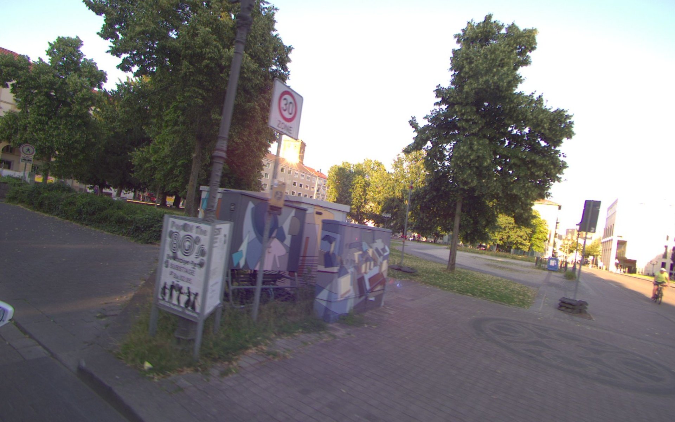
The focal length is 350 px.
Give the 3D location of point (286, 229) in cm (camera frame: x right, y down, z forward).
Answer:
(-82, 13, 540)

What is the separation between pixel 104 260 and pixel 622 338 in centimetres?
1081

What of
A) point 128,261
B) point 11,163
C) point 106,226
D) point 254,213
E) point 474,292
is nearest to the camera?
point 254,213

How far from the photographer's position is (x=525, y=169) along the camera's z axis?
12011 millimetres

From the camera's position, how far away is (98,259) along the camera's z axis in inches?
294

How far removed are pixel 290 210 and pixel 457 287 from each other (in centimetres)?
623

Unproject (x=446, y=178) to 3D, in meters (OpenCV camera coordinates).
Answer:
(4.32, -1.60, 13.89)

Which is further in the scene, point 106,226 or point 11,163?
point 11,163

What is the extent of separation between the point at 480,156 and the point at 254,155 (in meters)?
10.7

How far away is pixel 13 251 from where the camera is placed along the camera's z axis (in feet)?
23.8

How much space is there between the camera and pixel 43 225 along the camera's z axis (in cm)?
1176

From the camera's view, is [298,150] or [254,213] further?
[254,213]

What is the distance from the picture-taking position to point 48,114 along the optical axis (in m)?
28.5

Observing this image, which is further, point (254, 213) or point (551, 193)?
point (551, 193)

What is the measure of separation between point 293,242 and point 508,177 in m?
9.71

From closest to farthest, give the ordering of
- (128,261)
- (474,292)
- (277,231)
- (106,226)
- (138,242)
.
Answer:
(277,231)
(128,261)
(474,292)
(138,242)
(106,226)

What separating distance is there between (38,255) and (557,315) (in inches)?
457

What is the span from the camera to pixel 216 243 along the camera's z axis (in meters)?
3.31

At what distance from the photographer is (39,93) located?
1140 inches

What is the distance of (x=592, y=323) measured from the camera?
316 inches

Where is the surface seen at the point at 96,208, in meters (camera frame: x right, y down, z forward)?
(-9.14, -0.44, 13.07)

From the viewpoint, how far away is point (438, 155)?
15070 mm

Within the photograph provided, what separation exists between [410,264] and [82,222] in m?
12.9
